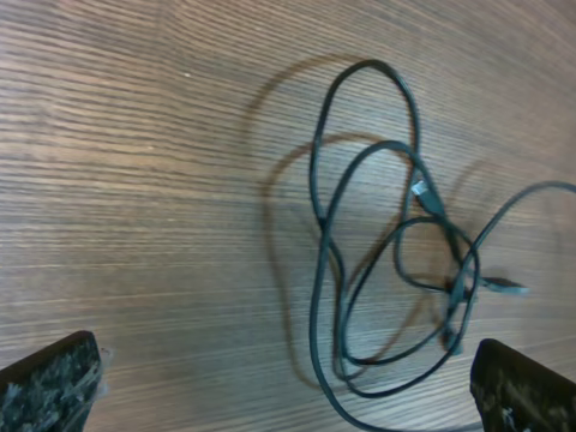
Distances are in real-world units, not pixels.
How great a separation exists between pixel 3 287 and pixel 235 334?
0.342 feet

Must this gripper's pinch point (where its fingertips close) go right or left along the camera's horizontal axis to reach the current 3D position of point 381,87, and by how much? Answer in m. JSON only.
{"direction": "right", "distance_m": 0.050}

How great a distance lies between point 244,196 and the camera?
0.605 feet

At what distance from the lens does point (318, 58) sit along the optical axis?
18.5 cm

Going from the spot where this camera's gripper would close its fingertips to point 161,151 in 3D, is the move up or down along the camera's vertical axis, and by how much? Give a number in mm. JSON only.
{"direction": "up", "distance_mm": 60}

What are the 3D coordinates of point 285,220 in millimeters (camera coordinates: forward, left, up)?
(199, 1, -2)

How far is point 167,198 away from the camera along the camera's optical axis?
0.546 feet

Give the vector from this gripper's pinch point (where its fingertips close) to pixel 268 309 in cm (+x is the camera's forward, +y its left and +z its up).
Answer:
(11.4, 1.0, -1.6)

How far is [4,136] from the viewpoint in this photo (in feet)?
0.44

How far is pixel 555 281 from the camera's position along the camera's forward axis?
373 mm

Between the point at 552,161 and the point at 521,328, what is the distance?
0.524 feet

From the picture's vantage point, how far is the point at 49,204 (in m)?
0.14

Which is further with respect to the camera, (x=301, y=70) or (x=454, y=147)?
(x=454, y=147)

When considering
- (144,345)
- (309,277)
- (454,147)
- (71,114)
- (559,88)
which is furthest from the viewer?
(559,88)

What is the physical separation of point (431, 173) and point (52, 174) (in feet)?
0.67

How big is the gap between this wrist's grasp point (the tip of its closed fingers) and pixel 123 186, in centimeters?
10.1

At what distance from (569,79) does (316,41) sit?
23.4 cm

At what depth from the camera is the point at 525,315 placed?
36.0cm

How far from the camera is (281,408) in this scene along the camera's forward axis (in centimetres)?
23.3

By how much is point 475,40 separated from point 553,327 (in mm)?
324

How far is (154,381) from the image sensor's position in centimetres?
18.6

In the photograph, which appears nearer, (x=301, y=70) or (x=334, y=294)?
(x=301, y=70)

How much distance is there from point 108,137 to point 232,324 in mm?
107

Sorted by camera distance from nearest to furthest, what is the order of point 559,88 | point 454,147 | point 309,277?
1. point 309,277
2. point 454,147
3. point 559,88

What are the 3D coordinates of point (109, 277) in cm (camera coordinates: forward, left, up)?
(16.3, 7.5, -2.6)

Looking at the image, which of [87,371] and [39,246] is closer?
[87,371]

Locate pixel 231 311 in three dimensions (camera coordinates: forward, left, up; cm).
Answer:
(19.7, 2.9, -4.8)
